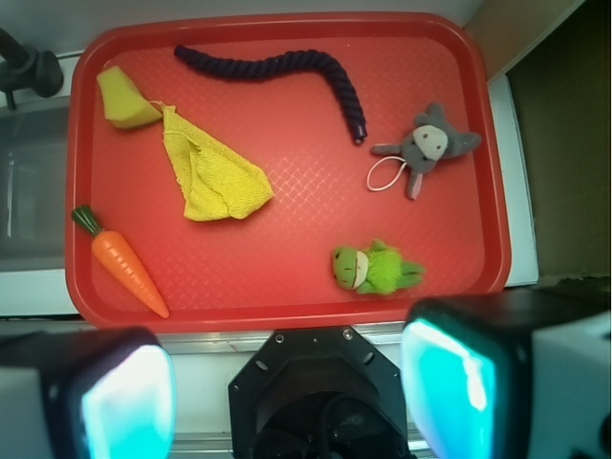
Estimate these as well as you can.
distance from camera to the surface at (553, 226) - 29 centimetres
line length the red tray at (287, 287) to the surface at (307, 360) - 7 centimetres
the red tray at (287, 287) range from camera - 30 centimetres
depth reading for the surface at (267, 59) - 30 centimetres
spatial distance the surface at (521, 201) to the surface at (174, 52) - 39 centimetres
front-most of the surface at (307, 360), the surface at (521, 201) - the surface at (307, 360)
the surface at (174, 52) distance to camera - 32 centimetres
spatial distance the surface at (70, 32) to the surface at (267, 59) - 21 centimetres
